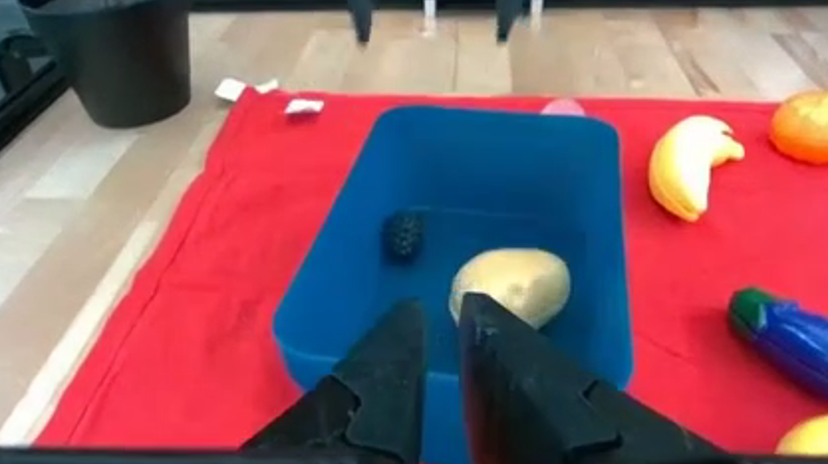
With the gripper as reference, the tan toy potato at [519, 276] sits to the right.
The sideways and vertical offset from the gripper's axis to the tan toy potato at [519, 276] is 1.9 inches right and 2.7 inches down.
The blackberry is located 9.4 inches from the end effector's fingertips.
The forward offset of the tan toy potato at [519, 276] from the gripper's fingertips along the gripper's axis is 6.4 inches.
